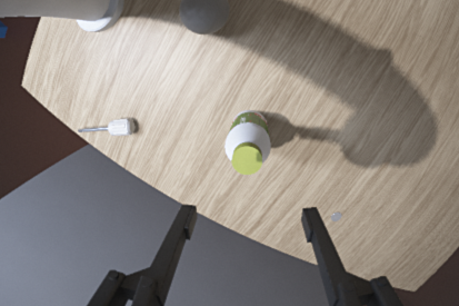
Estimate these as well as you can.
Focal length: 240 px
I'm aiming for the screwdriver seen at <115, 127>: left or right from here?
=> Looks like left.
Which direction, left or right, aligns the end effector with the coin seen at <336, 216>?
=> Right, judging by the image.
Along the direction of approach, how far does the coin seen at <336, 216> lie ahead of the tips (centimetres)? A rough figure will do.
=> 22 centimetres ahead.
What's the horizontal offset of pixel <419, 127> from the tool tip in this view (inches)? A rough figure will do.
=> 11 inches to the right, approximately.
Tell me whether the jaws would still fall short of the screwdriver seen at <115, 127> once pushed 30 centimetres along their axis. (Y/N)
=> N
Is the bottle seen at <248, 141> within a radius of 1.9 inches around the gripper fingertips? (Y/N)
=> N
